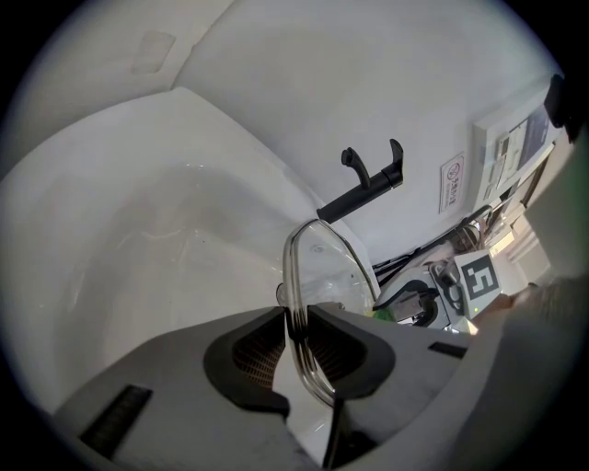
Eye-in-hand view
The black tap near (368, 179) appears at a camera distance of 22 cm.
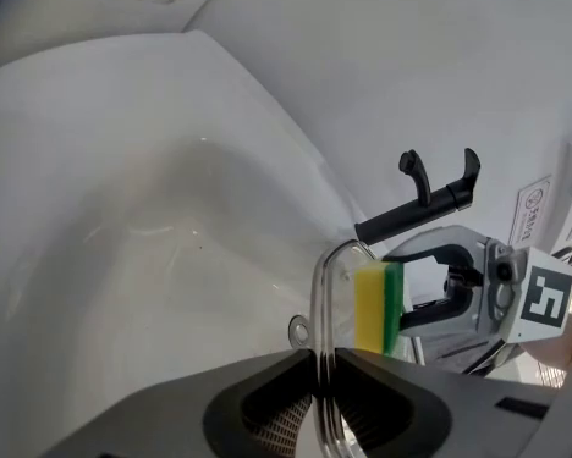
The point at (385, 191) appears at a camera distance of 31 cm.
